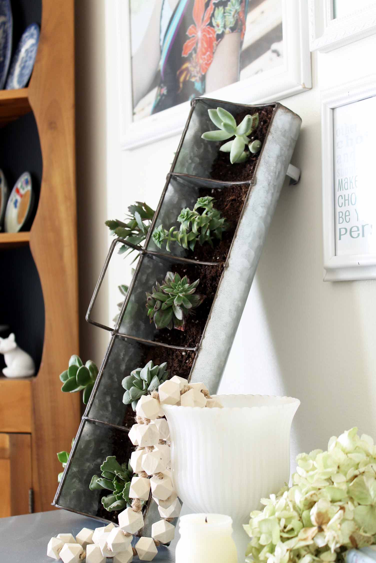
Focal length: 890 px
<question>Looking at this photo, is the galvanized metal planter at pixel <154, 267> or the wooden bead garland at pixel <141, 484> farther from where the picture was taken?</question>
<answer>galvanized metal planter</answer>
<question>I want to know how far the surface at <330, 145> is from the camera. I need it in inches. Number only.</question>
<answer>47.1</answer>
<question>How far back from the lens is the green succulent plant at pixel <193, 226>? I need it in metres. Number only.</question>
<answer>1.218</answer>
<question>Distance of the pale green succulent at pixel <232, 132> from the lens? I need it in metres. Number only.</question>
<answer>1.233</answer>
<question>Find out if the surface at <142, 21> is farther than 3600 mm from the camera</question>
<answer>No</answer>
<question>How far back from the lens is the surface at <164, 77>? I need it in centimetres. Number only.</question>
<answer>155.7</answer>
